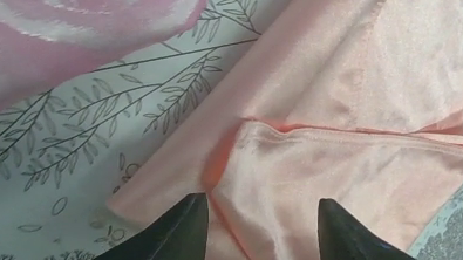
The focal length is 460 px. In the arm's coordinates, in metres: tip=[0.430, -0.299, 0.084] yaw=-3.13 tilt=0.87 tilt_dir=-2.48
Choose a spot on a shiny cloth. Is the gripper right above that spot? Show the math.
Shiny cloth: pixel (359, 105)
Going straight down, the gripper lands at: (175, 160)
Gap right in the picture ≈ 0.122 m
Gap up in the picture ≈ -0.002 m
Picture right, in the arm's axes = (cos(yaw), sin(yaw)) = (cos(-3.13), sin(-3.13)) = (-1.000, -0.012)
Picture up, in the arm's axes = (-sin(yaw), cos(yaw)) = (0.012, -1.000)
Move = gap right × picture right + gap up × picture up = 0.122 × (-1.000, -0.012) + (-0.002) × (0.012, -1.000) = (-0.122, 0.001) m
Target = tip + move = (0.430, -0.299) + (-0.122, 0.001) = (0.308, -0.298) m
Distance to move = √((-0.122)² + 0.001²) = 0.122 m
Lined up (within 0.02 m)? 0.122 ≥ 0.02, so no
